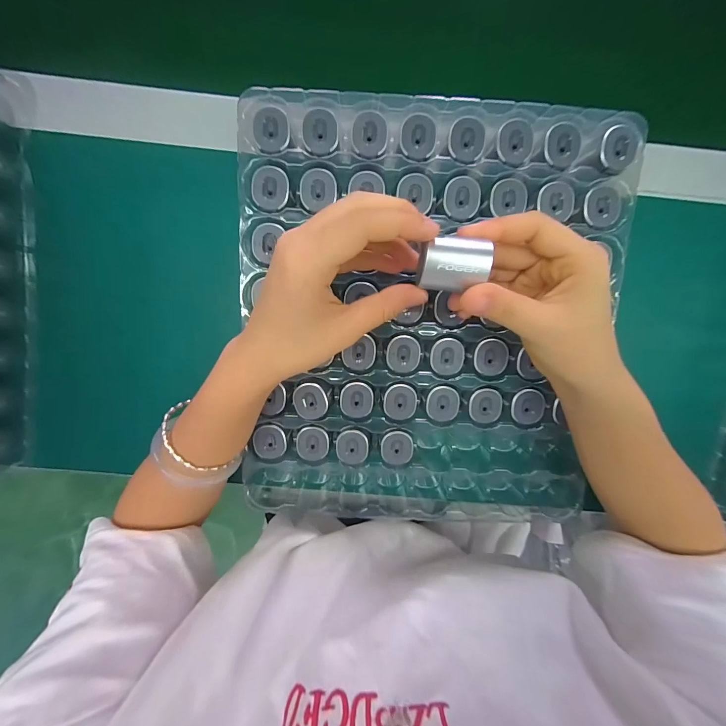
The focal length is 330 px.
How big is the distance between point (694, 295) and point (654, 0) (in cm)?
172.7

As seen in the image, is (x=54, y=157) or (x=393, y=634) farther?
(x=54, y=157)

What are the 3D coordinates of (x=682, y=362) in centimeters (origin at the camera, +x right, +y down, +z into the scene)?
(34.8, -0.1, 36.0)

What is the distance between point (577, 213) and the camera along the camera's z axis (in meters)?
0.25

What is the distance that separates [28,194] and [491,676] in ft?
1.59

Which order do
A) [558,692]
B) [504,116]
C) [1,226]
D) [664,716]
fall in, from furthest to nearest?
1. [1,226]
2. [504,116]
3. [558,692]
4. [664,716]

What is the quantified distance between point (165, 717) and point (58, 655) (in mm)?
71

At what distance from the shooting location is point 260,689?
0.562 ft

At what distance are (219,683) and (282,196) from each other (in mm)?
297

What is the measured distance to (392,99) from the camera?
234mm

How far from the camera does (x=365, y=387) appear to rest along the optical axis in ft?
0.88

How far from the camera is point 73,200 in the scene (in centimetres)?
30.8

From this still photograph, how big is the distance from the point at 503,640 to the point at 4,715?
260 mm

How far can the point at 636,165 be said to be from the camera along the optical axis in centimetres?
24.1

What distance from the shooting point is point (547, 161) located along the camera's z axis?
9.55 inches

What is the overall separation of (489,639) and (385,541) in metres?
0.10

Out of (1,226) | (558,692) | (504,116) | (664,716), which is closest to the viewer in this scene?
(664,716)

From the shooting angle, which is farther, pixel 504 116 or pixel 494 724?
pixel 504 116

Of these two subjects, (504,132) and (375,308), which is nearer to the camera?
(375,308)

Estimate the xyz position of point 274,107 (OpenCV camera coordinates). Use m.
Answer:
(-0.062, -0.180, 0.233)

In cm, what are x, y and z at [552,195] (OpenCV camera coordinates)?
(14.2, -12.5, 24.7)

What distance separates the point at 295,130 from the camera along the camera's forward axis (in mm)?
236

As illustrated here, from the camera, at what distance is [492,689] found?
0.19 metres
